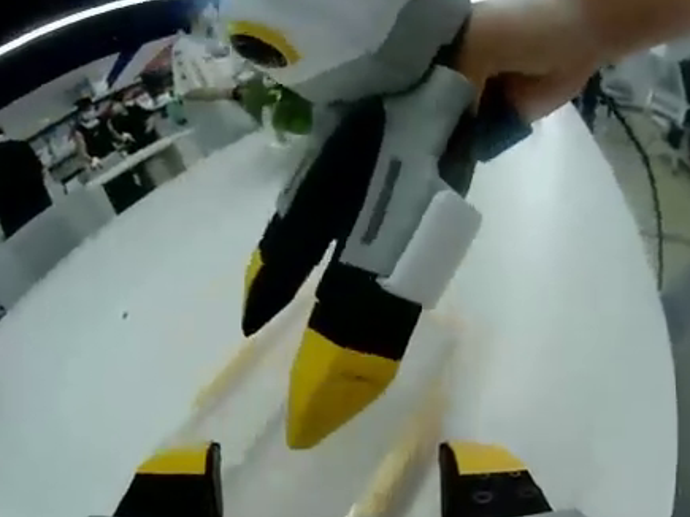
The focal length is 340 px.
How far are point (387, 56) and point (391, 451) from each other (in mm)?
202

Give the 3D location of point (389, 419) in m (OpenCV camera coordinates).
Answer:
(0.030, 0.105, 0.202)

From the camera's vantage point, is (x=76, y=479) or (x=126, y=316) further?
(x=126, y=316)

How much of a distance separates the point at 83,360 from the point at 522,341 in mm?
489

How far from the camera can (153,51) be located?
10.111 feet

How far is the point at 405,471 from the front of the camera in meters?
0.168

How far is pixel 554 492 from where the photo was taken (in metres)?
0.129

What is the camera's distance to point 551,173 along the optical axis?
0.442m

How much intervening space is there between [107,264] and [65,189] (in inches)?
123.53

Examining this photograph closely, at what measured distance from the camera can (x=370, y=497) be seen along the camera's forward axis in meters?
0.160

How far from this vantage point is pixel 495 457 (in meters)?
0.082

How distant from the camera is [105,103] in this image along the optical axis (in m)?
2.480

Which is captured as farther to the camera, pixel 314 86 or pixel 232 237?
pixel 232 237

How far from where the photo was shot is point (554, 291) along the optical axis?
0.842ft

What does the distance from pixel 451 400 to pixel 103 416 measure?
0.318 m

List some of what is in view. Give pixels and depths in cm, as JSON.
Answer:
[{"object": "white bench", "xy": [99, 367], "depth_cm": 30.7}]

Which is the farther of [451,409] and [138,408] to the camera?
[138,408]

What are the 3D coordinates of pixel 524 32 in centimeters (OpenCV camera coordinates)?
(5.6, -7.1, 7.6)
